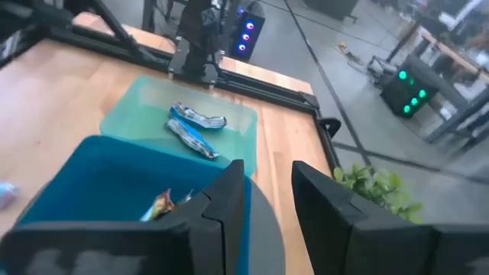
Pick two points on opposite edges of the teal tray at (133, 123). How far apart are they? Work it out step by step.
Actual span ~ 25.4 cm
Edge pixels: (118, 102), (256, 142)
Span in pixels = sqrt((256 - 118)**2 + (142 - 102)**2) = 144 px
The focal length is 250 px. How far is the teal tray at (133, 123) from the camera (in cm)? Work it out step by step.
Depth = focal length * actual span / span in pixels = 250 * 25.4 / 144 = 44.1 cm
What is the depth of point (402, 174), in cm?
228.3
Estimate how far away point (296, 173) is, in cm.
9.8
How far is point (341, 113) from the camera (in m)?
2.721
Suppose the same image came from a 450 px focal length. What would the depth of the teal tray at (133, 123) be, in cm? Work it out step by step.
Depth = focal length * actual span / span in pixels = 450 * 25.4 / 144 = 79.4 cm
